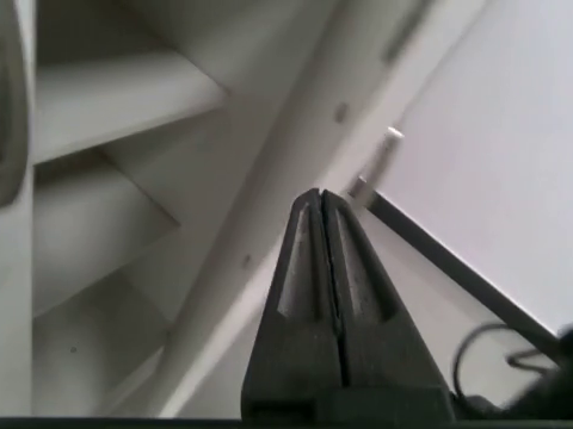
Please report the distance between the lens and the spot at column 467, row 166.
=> about 43.9 in
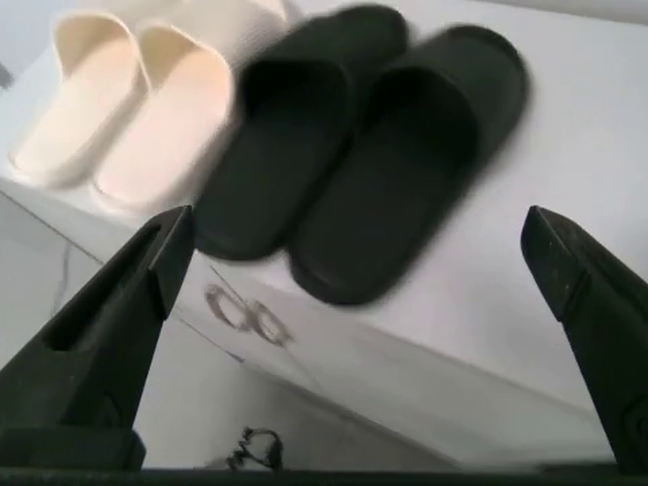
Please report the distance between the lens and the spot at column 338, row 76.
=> about 12.4 in
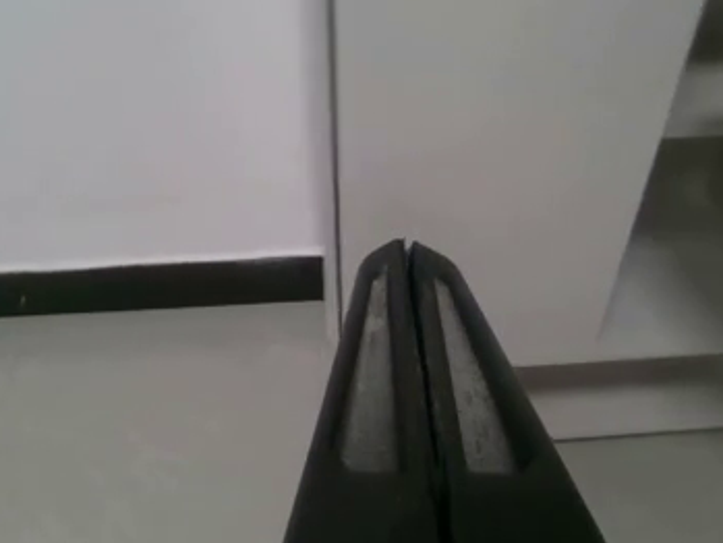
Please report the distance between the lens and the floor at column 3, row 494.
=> about 23.6 in
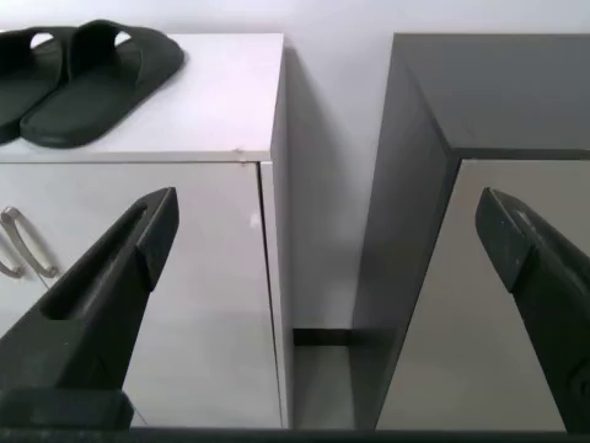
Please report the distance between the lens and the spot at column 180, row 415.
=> about 26.7 in
